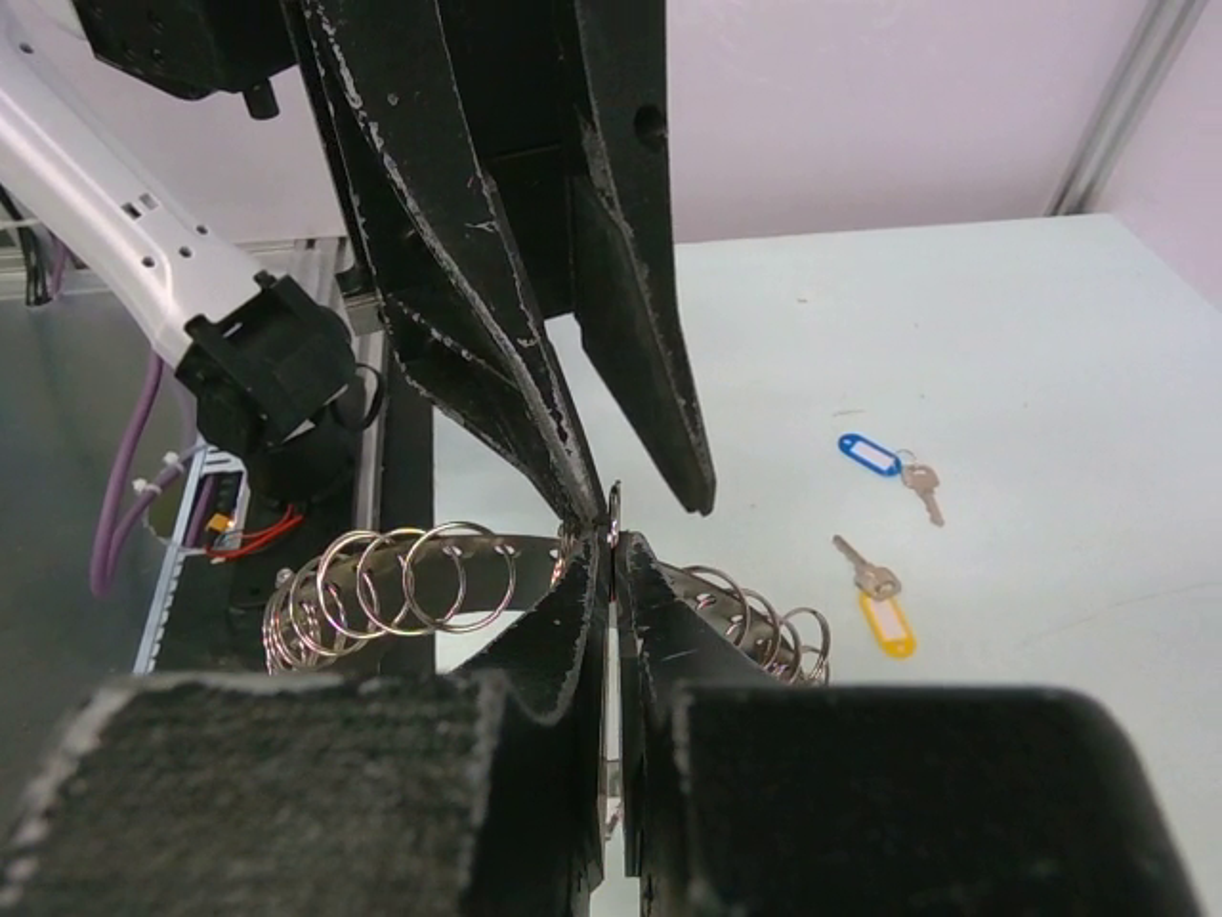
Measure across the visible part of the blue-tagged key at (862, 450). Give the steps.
Real size ≈ 4.7 cm
Endpoints: (841, 439), (900, 471)
Size in the image = √((900 - 841)² + (471 - 439)²) = 67 px
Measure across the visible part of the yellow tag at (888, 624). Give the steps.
Real size ≈ 3.6 cm
Endpoints: (879, 603), (904, 658)
Size in the image = √((904 - 879)² + (658 - 603)²) = 60 px
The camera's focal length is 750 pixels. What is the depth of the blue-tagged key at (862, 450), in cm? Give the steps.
Depth = focal length × real size / size in the image = 750 × 4.7 / 67 = 52.6 cm
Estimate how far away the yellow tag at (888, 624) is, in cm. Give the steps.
Depth = focal length × real size / size in the image = 750 × 3.6 / 60 = 45.0 cm
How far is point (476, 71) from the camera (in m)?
0.148
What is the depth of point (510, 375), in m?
0.157
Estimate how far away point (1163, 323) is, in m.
0.654
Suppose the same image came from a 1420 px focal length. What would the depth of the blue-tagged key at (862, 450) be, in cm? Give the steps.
Depth = focal length × real size / size in the image = 1420 × 4.7 / 67 = 99.6 cm
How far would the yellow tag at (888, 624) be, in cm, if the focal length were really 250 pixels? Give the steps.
Depth = focal length × real size / size in the image = 250 × 3.6 / 60 = 15.0 cm
